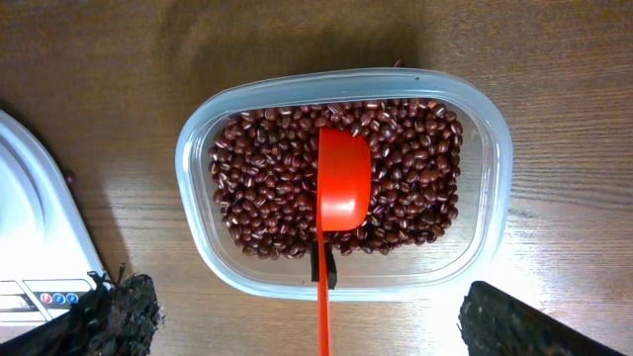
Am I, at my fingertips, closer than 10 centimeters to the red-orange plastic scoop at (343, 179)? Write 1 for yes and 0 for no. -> 1
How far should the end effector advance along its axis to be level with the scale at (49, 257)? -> 0.141 meters
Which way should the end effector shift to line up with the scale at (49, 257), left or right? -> left
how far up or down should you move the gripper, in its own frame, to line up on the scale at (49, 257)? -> down 0.101 meters
